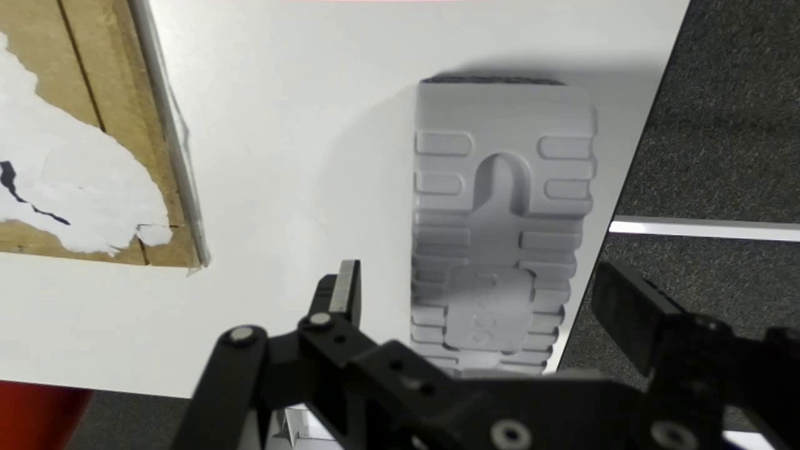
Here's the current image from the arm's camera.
Q1. The grey whiteboard eraser width? Tell me briefly.
A1. 5.2 cm wide.

Q2. What is the longest dimension of the grey whiteboard eraser? Tell me briefly.
A2. Roughly 10.7 cm.

Q3. Between the worktop and the grey whiteboard eraser, what's closest to the camera? Tell me briefly.
A3. The grey whiteboard eraser.

